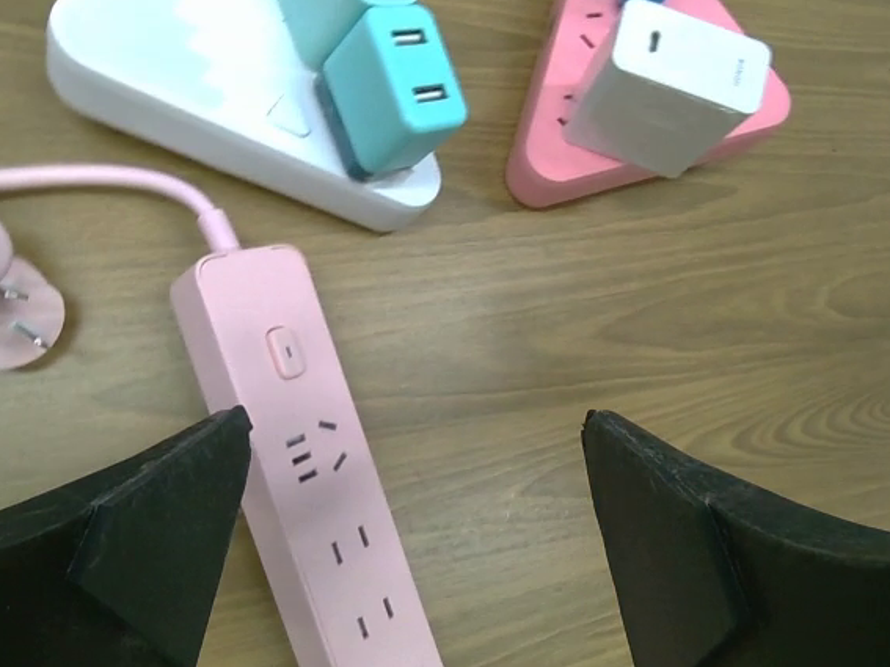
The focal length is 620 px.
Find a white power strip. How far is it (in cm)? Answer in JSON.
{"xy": [170, 96], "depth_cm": 19.2}
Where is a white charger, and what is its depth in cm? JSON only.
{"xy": [664, 80], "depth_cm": 20.6}
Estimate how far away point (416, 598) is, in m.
0.229
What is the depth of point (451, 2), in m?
0.279
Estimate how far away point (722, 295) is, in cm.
32.4
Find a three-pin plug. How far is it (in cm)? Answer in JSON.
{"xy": [5, 324], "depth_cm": 19.9}
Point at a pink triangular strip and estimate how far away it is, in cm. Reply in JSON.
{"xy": [562, 151], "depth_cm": 25.7}
